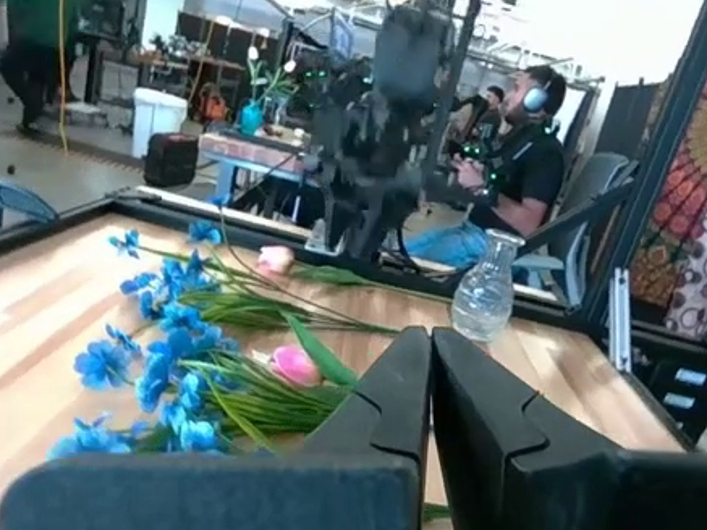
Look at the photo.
[request] Looking at this photo, would you say the spot at (612, 280) is nearer to the camera than the spot at (165, 71)?
[reply] Yes.
[request] i need the depth for the spot at (592, 170)
Use a full sentence.
[reply] Relative to the camera, the spot at (592, 170) sits at a depth of 202 centimeters.
[request] Say the depth of the spot at (102, 172). Use a full sentence.
[reply] The spot at (102, 172) appears at a camera distance of 411 centimeters.
